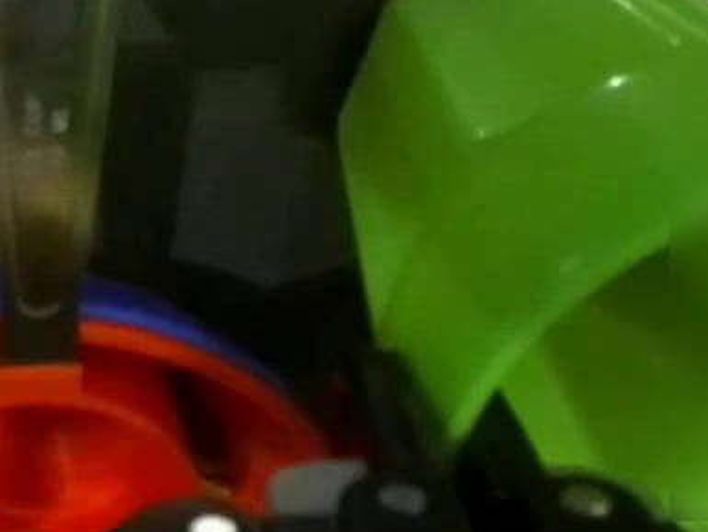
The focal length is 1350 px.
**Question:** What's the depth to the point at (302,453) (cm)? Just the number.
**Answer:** 24.0

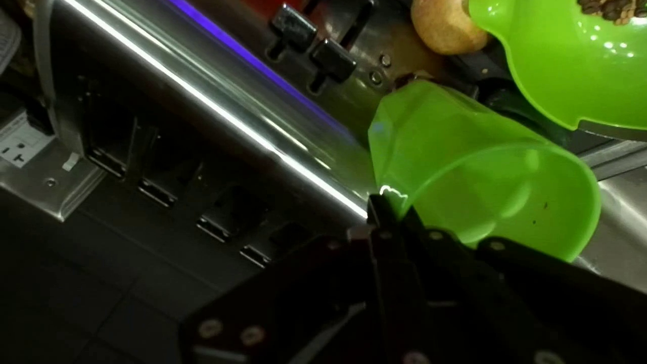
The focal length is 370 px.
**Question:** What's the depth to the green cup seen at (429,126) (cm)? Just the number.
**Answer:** 15.7

